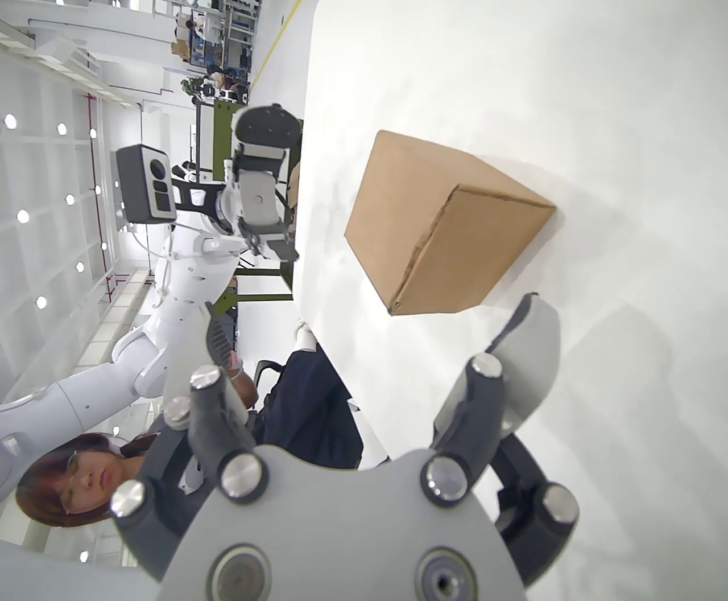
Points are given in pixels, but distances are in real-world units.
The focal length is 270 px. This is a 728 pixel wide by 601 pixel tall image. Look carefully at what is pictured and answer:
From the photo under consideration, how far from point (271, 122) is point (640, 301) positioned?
0.927 ft

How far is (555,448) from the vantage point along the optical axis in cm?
15.1

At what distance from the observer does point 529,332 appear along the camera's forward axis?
0.079 m

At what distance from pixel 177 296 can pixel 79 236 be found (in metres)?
6.763

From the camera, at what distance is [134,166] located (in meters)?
0.229

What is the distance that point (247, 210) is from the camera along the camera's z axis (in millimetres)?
278

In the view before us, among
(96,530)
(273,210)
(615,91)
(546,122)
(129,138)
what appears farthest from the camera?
(129,138)

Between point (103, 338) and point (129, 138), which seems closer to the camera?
point (103, 338)

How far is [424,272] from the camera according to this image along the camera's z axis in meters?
0.147

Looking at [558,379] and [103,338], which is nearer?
[558,379]

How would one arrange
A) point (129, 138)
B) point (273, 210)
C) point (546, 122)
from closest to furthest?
1. point (546, 122)
2. point (273, 210)
3. point (129, 138)

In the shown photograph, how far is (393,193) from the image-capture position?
0.502 feet

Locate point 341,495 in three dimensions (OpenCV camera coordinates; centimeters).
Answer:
(-0.3, 4.3, 5.5)

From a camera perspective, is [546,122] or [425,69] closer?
[546,122]

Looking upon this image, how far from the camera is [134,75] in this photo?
479.3 cm

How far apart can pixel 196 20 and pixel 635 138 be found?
6326 millimetres

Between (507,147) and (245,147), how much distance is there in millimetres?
220

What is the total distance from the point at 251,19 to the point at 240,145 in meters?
5.658

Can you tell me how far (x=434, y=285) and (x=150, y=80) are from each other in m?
7.312

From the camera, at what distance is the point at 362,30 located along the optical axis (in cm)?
32.4

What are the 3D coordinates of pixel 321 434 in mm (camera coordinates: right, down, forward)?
(-69, 304, 556)

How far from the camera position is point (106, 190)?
5.230 m

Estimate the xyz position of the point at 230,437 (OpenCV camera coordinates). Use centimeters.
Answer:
(-3.1, 3.7, 6.6)
